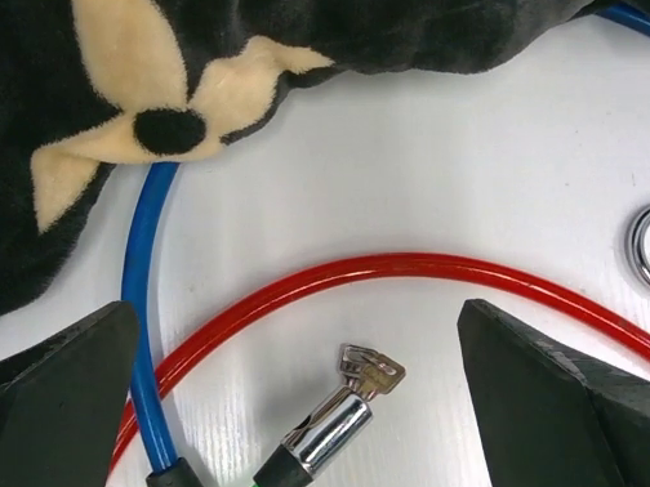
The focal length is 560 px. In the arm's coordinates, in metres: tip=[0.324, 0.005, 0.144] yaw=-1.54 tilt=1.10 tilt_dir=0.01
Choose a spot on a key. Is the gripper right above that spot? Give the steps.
Key: pixel (369, 371)
Spot straight below the gripper: (291, 333)
Gap right in the image ~ 0.036 m
Gap up in the image ~ -0.019 m
Image right, in the arm's axes = (cos(yaw), sin(yaw)) = (cos(-1.54), sin(-1.54)) = (0.031, -1.000)
Image up, in the arm's axes = (-sin(yaw), cos(yaw)) = (1.000, 0.031)
Move = gap right * image right + gap up * image up = 0.036 * (0.031, -1.000) + (-0.019) * (1.000, 0.031) = (-0.018, -0.037) m
Goal = tip + move = (0.324, 0.005) + (-0.018, -0.037) = (0.306, -0.032) m
Distance to move = sqrt((-0.018)**2 + (-0.037)**2) = 0.041 m
Lined up (within 0.02 m)? 0.041 >= 0.02, so no
